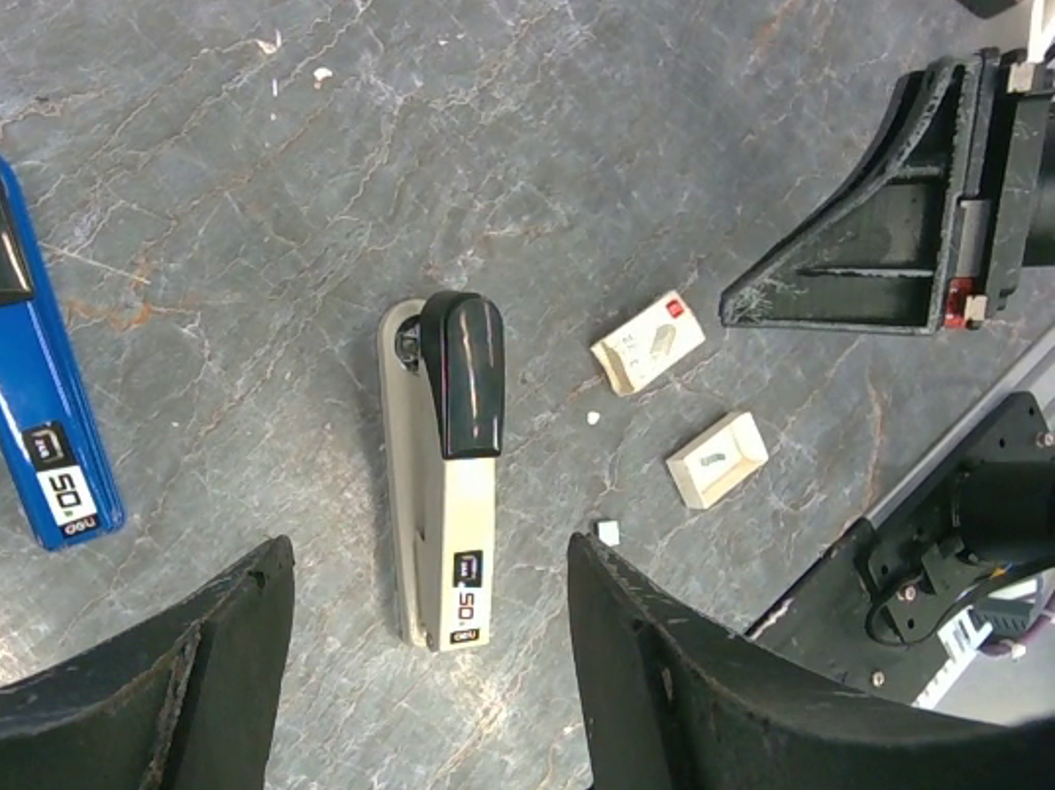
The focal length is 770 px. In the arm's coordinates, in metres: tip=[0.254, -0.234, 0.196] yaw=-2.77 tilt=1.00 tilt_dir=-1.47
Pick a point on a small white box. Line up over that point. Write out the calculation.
Small white box: pixel (729, 451)
Spot straight below the gripper: (260, 532)
Gap right in the picture: about 0.241 m
Gap up in the picture: about 0.040 m
Picture right, in the arm's axes = (cos(yaw), sin(yaw)) = (cos(-2.77), sin(-2.77)) = (-0.932, -0.363)
Picture up, in the arm's axes = (-sin(yaw), cos(yaw)) = (0.363, -0.932)
Move = gap right * picture right + gap up * picture up = 0.241 * (-0.932, -0.363) + 0.040 * (0.363, -0.932) = (-0.210, -0.125) m
Goal = tip + move = (0.254, -0.234) + (-0.210, -0.125) = (0.044, -0.359) m
Distance to move = sqrt((-0.210)^2 + (-0.125)^2) = 0.244 m
Lined up already (within 0.02 m)? 0.244 >= 0.02, so no
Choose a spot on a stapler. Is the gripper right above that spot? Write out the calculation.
Stapler: pixel (441, 342)
Spot straight below the gripper: (260, 532)
Gap right in the picture: about 0.055 m
Gap up in the picture: about 0.072 m
Picture right, in the arm's axes = (cos(yaw), sin(yaw)) = (cos(-2.77), sin(-2.77)) = (-0.932, -0.363)
Picture up, in the arm's axes = (-sin(yaw), cos(yaw)) = (0.363, -0.932)
Move = gap right * picture right + gap up * picture up = 0.055 * (-0.932, -0.363) + 0.072 * (0.363, -0.932) = (-0.025, -0.087) m
Goal = tip + move = (0.254, -0.234) + (-0.025, -0.087) = (0.229, -0.321) m
Distance to move = sqrt((-0.025)^2 + (-0.087)^2) = 0.091 m
Lined up (within 0.02 m)? 0.091 >= 0.02, so no
